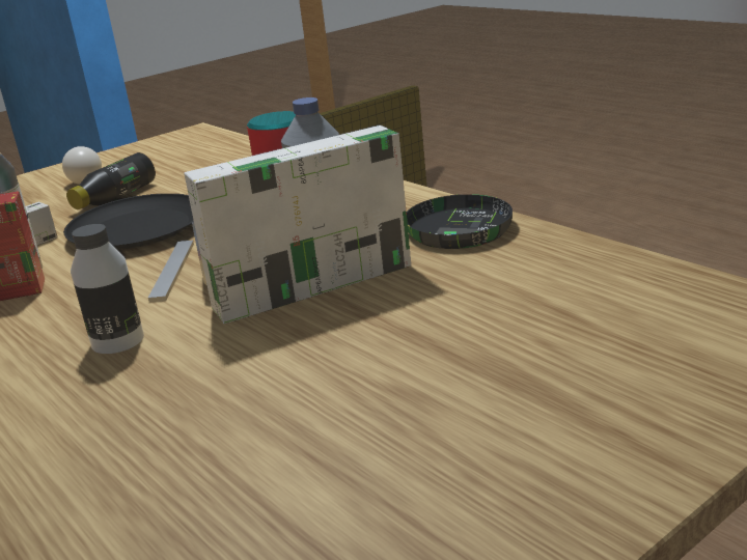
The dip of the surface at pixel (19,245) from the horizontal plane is 90°.
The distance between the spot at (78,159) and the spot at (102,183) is 0.12 meters.
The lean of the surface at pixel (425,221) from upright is 88°.
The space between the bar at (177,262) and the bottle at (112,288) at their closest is 0.06 meters.
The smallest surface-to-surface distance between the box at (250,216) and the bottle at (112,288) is 0.07 meters.
